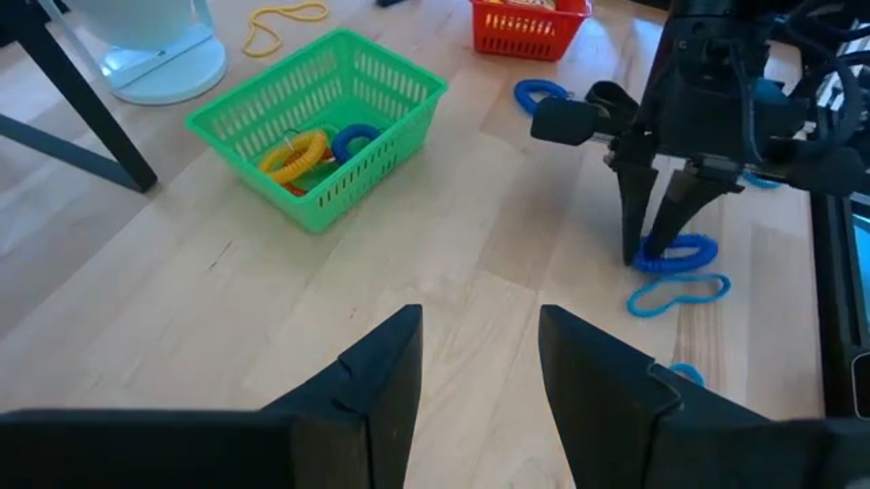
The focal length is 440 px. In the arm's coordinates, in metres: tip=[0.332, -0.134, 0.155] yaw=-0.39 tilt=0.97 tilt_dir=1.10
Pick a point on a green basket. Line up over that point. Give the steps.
Green basket: pixel (343, 83)
Going straight down, the gripper lands at: (425, 453)
Error right in the picture ~ -0.079 m
Error up in the picture ~ 0.289 m
Picture right, in the arm's axes = (cos(yaw), sin(yaw)) = (cos(-0.39), sin(-0.39)) = (0.925, -0.380)
Picture up, in the arm's axes = (-sin(yaw), cos(yaw)) = (0.380, 0.925)
Move = error right * picture right + error up * picture up = -0.079 * (0.925, -0.380) + 0.289 * (0.380, 0.925) = (0.037, 0.297) m
Target = tip + move = (0.332, -0.134) + (0.037, 0.297) = (0.369, 0.163) m
Distance to move = sqrt(0.037**2 + 0.297**2) = 0.299 m
Already lined up (within 0.02 m)? 0.299 >= 0.02, so no
